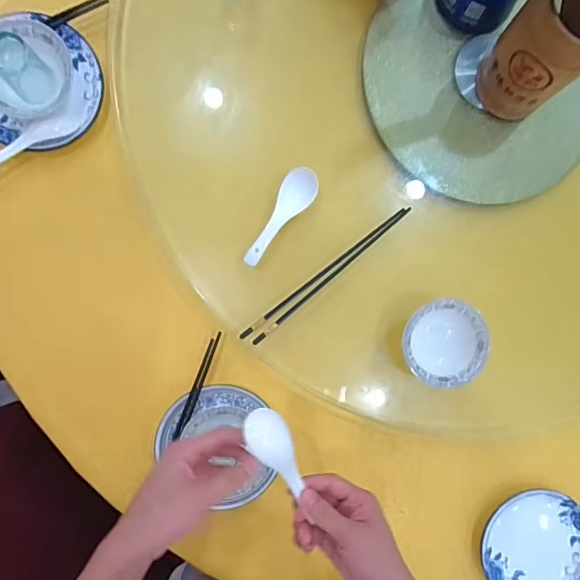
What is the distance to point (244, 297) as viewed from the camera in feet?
2.058

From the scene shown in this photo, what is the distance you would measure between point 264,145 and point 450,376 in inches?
15.56

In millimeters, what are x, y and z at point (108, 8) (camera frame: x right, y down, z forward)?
(-228, -352, 645)

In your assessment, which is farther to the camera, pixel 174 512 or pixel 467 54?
pixel 467 54

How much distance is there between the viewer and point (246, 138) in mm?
660

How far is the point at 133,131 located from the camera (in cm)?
64.5

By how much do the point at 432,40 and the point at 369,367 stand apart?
0.449 m

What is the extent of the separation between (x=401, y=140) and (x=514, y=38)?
0.163 metres

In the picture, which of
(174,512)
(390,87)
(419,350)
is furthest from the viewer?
(390,87)

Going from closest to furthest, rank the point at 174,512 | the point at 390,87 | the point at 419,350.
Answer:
the point at 174,512
the point at 419,350
the point at 390,87

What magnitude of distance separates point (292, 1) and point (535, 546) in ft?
2.748

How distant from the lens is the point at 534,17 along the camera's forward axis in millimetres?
503

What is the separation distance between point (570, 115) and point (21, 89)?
2.321 ft

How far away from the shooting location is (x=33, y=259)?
2.043 ft

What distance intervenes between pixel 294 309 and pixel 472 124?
1.165ft

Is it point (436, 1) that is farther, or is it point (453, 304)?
point (436, 1)

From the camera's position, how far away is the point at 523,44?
532 millimetres

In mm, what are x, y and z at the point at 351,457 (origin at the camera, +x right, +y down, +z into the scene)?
(85, 233, 615)

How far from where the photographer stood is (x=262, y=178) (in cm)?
65.1

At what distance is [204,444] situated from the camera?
421mm

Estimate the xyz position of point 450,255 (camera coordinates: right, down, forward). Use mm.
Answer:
(227, -47, 653)

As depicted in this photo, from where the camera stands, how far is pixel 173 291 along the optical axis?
2.058ft

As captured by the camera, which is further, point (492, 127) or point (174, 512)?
point (492, 127)
